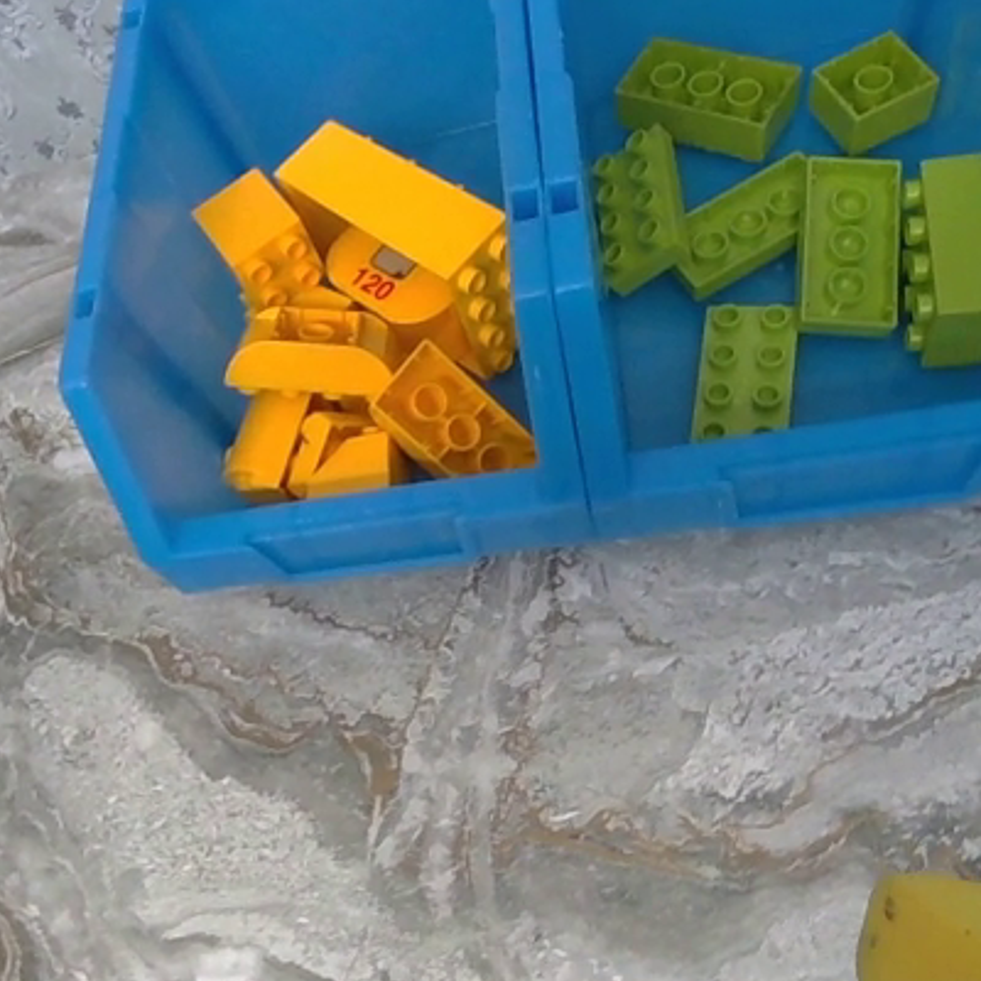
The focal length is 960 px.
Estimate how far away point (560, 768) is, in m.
0.316
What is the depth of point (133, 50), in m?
0.352
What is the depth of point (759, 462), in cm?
27.8
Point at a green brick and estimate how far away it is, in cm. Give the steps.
Location: (724, 101)
Endpoints: (621, 82), (789, 116)
Size in the image = sqrt((789 - 621)^2 + (116 - 82)^2) = 171 px
Actual size: about 6.9 cm
Depth = focal length * actual size / size in the image = 960 * 6.9 / 171 = 38.7 cm
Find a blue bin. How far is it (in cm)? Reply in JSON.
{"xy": [234, 64], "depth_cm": 39.6}
